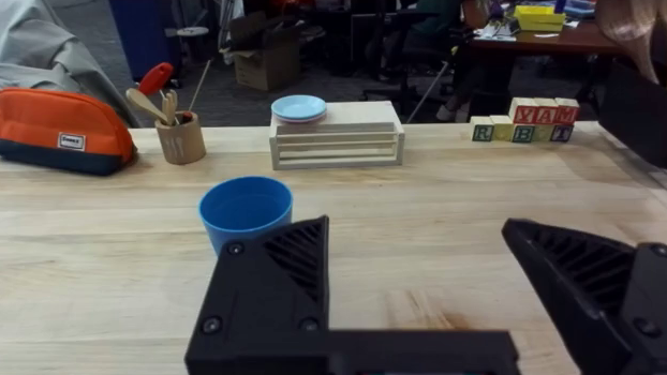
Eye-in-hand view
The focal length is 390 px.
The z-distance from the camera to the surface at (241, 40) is 9.2 ft.
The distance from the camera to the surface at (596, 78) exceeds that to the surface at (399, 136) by 6.6 ft.
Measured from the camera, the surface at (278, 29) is 9.8 ft away.
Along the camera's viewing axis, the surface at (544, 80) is 9.7 ft out.
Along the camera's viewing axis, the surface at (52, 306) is 1.2 ft out.
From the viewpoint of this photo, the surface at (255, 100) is 9.8 ft away.
